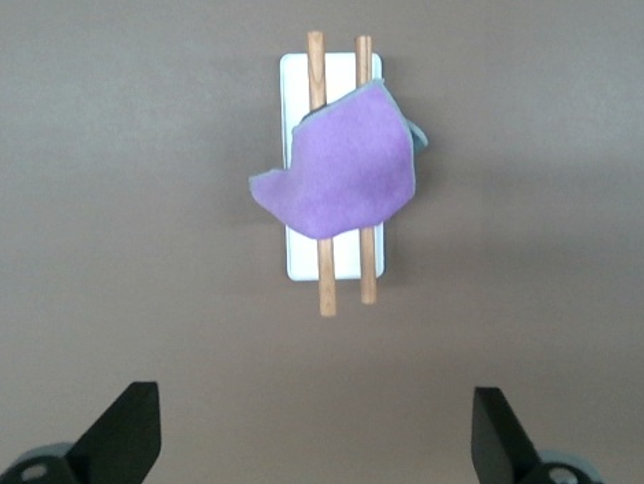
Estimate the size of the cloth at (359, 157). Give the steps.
Physical size ≈ 13.7 cm
Opposite edges: (282, 221), (405, 120)
Apparent size = √((405 − 282)² + (221 − 120)²) = 159 px
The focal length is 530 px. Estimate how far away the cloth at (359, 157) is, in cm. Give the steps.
Distance from the camera = focal length × physical size ÷ apparent size = 530 × 13.7 ÷ 159 = 45.7 cm
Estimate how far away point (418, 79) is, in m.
0.57
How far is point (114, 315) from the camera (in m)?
0.58
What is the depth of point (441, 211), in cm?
59.1
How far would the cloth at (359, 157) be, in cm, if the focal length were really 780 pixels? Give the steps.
Distance from the camera = focal length × physical size ÷ apparent size = 780 × 13.7 ÷ 159 = 67.2 cm
